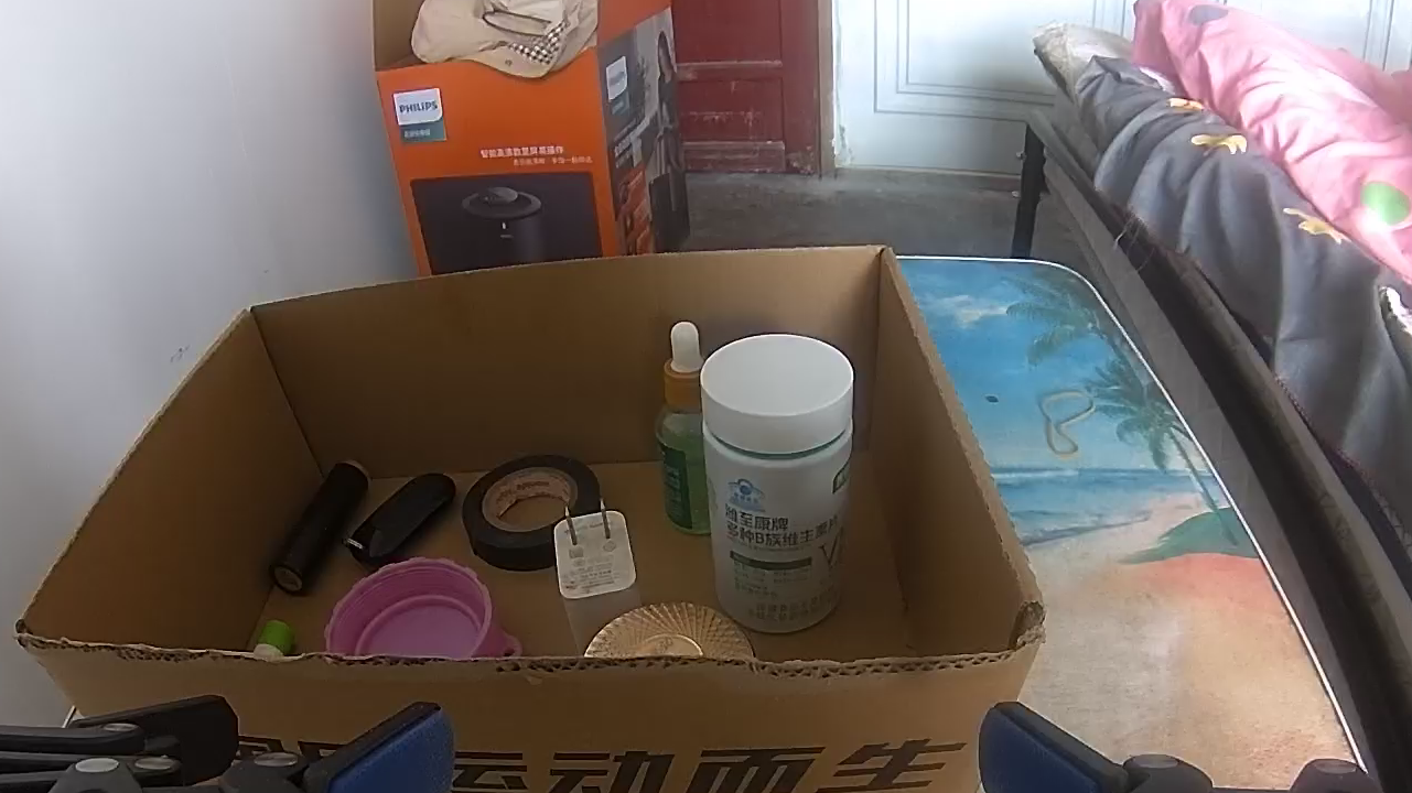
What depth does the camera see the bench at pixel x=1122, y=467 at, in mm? around 389mm
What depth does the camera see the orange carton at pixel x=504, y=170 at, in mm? around 1260mm
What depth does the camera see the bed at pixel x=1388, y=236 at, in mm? around 483mm
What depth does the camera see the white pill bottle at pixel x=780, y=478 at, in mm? around 269mm
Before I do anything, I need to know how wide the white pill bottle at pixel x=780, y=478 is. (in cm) around 5.0cm
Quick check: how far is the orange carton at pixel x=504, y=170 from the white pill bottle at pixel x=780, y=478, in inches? around 47.2in
